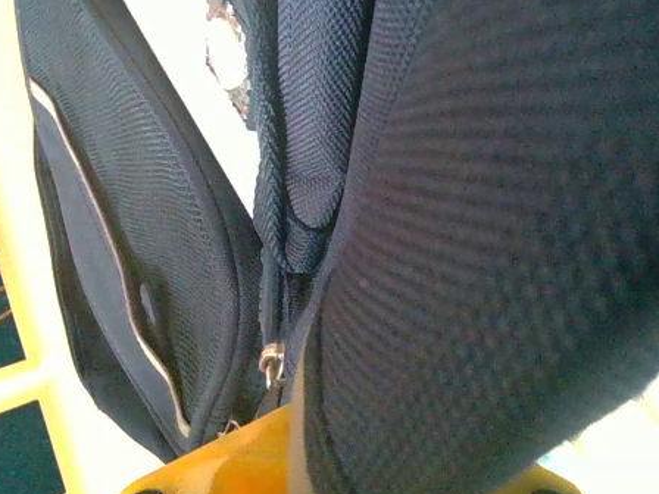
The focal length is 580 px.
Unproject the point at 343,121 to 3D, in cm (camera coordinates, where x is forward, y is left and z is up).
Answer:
(8.6, -0.2, 1.9)

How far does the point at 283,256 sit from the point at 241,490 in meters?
0.054

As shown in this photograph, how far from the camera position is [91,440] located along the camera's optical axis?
2.018ft

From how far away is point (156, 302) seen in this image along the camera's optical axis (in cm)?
20.2

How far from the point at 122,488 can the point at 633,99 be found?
0.690m

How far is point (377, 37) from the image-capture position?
0.073 meters

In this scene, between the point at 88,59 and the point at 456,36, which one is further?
the point at 88,59

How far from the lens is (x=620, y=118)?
0.039 m

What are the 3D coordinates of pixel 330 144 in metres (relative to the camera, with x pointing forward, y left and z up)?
(0.090, 0.000, 0.016)

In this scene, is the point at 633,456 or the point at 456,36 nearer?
the point at 456,36

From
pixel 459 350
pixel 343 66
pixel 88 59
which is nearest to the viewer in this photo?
pixel 459 350

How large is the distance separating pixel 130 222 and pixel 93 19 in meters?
0.068

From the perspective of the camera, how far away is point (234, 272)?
0.483 ft

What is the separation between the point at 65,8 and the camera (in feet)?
0.653

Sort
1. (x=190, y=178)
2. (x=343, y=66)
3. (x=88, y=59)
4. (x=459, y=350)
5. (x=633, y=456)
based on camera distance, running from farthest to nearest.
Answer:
(x=88, y=59), (x=190, y=178), (x=633, y=456), (x=343, y=66), (x=459, y=350)

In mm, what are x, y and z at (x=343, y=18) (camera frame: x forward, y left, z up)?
(75, -2, 30)

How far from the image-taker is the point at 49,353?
596 millimetres

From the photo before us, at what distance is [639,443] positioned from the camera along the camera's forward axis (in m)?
0.116

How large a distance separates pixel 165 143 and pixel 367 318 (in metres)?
0.111

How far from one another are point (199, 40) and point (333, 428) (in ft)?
0.301

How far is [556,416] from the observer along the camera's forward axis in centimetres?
4.8

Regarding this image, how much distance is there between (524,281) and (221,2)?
8.6 centimetres

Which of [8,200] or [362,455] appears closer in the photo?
[362,455]
